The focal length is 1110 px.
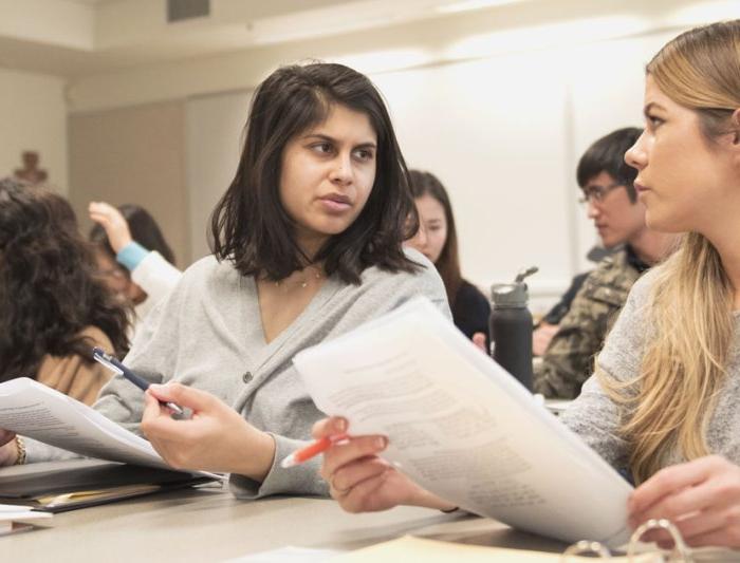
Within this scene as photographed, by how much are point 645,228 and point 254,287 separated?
1.89m

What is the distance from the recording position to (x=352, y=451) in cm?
117

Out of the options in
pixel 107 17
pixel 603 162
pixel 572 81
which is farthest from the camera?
pixel 107 17

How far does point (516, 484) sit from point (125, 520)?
23.9 inches

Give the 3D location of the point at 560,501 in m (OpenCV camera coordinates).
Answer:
(0.18, 0.21, 1.05)

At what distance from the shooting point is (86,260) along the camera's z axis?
2592mm

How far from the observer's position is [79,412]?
1.52m

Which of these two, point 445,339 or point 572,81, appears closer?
point 445,339

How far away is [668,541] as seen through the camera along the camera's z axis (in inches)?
41.4

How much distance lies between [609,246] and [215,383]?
2166 mm

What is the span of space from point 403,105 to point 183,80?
6.53ft

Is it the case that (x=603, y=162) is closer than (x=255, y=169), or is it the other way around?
(x=255, y=169)

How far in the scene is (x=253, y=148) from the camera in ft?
6.65

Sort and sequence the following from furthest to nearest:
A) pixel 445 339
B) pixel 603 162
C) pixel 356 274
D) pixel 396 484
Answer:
pixel 603 162 > pixel 356 274 > pixel 396 484 > pixel 445 339

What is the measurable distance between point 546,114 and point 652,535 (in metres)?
5.85

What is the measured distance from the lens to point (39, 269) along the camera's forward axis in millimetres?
2498

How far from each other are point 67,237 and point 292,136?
0.85 metres

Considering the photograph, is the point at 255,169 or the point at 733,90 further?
the point at 255,169

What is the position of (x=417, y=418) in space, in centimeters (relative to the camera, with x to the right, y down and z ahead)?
(4, 13, 101)

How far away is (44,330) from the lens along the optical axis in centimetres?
248

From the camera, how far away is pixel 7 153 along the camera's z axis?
8547 mm

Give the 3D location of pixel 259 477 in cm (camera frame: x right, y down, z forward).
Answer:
(-16, 28, 157)

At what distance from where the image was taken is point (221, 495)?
1.64 metres
